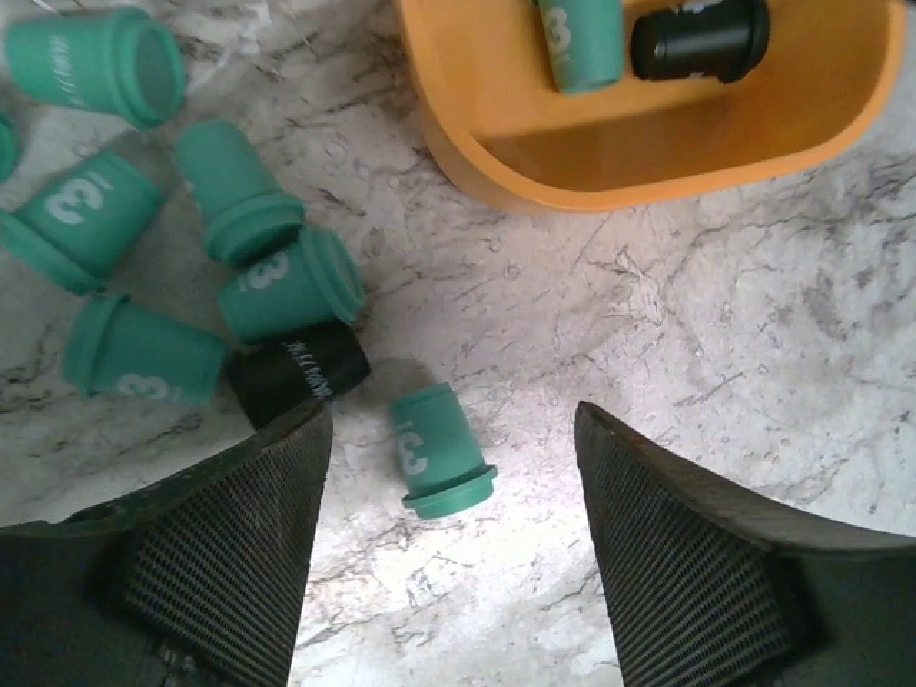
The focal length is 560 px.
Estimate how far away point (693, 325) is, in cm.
24.3
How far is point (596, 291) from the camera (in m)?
0.234
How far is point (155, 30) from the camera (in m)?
0.179
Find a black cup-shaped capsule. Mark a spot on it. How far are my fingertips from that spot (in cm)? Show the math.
Where the fingertips would meet: pixel (434, 413), depth ≈ 15.0 cm
Black cup-shaped capsule: pixel (717, 39), depth ≈ 20.9 cm
Ahead = object depth - fingertip depth = 20.9 - 15.0 = 5.9 cm
Right of the fingertips ≈ 10.4 cm
Down from the fingertips ≈ -13.3 cm
Distance = √(ahead² + right² + down²) = √(5.9² + 10.4² + (-13.3)²) = 17.9 cm
